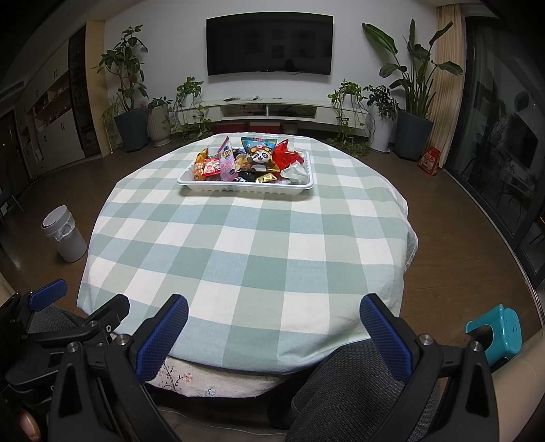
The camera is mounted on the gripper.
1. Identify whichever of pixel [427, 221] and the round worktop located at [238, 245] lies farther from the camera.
Pixel [427, 221], it's more distant.
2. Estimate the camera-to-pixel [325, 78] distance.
Roughly 1784 millimeters from the viewpoint.
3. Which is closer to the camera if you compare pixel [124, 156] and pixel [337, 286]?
Pixel [337, 286] is in front.
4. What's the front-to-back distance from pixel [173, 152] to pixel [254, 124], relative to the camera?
Just about 1457 millimeters.
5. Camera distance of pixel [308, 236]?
318 millimeters from the camera.
